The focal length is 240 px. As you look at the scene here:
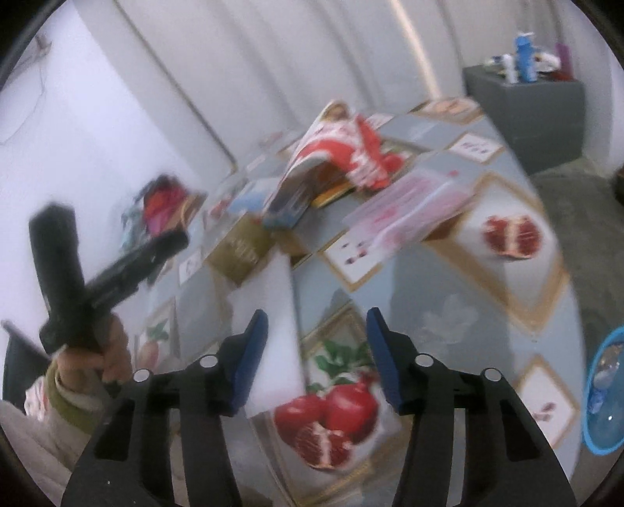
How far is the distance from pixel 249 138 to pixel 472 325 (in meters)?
1.20

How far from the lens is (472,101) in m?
0.28

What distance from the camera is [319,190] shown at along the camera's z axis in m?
0.27

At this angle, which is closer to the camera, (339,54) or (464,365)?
(464,365)

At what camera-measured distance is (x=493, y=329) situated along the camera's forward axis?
0.12 meters

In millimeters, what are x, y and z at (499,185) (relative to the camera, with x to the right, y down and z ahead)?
(173, -69, 177)

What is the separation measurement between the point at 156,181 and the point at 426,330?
1324 millimetres

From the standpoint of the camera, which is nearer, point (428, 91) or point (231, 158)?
point (428, 91)

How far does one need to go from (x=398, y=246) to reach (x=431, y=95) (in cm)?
90.2

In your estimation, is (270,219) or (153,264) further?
(270,219)

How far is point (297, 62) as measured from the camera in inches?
30.40

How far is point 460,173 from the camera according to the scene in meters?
0.21

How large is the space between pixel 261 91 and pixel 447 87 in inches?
30.80

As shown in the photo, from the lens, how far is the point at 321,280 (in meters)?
0.21

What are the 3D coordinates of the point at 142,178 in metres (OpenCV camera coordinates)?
(-0.938, -0.415, 0.970)

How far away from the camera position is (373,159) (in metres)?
0.21

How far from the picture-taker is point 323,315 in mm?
187

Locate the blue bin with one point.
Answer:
(602, 394)
